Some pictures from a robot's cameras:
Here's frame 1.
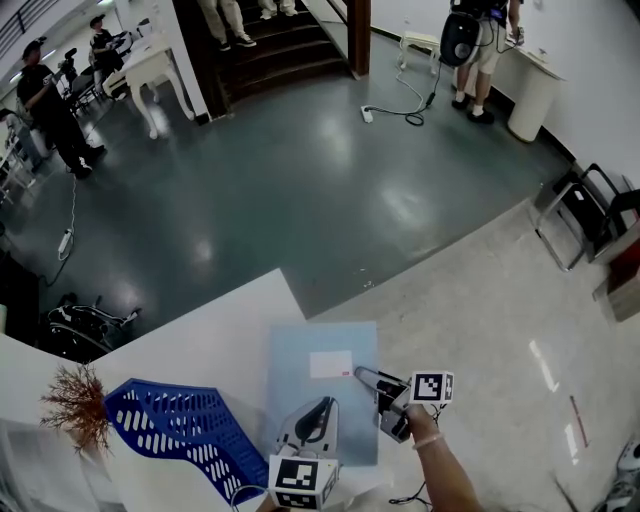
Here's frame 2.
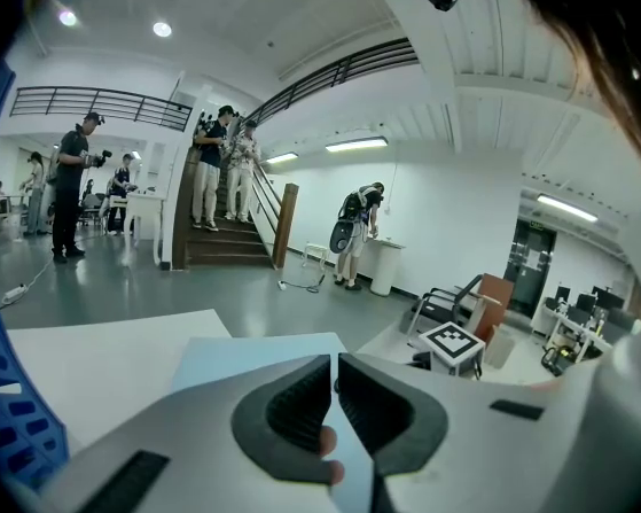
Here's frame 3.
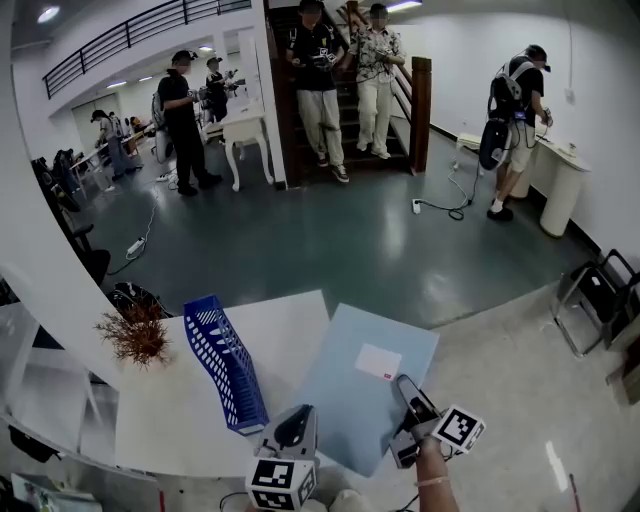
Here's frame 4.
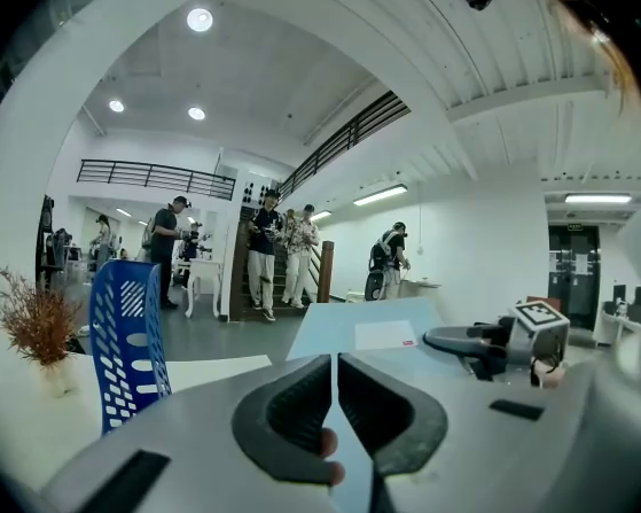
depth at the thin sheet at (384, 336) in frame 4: 0.7 feet
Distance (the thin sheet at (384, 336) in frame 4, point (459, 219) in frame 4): 9.4 feet
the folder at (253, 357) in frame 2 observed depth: 0.7 feet
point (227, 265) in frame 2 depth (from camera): 7.0 feet
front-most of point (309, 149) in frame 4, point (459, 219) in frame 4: point (459, 219) in frame 4
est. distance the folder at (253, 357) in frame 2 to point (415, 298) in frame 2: 8.9 feet
